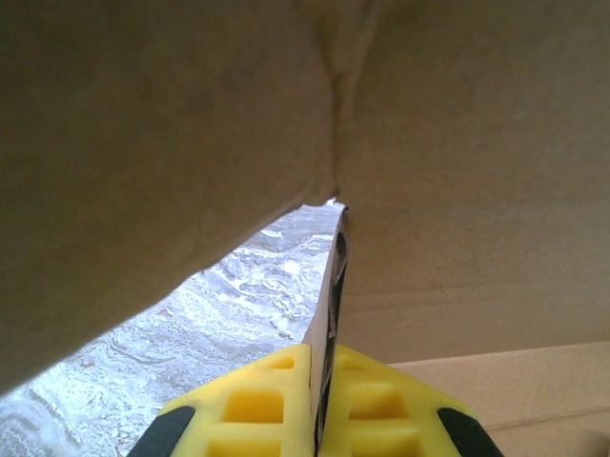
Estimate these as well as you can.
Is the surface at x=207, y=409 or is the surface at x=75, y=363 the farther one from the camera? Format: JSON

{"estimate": "surface at x=75, y=363"}

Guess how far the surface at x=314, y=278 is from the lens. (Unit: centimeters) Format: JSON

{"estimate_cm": 34.1}

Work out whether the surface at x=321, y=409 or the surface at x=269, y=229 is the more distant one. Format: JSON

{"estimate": "surface at x=269, y=229"}

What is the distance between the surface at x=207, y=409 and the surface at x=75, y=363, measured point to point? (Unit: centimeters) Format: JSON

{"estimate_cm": 23.8}

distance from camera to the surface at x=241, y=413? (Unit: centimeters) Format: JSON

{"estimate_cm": 7.0}

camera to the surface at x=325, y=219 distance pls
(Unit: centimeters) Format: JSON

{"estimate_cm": 44.8}

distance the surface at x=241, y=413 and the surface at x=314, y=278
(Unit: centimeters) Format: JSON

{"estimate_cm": 27.2}

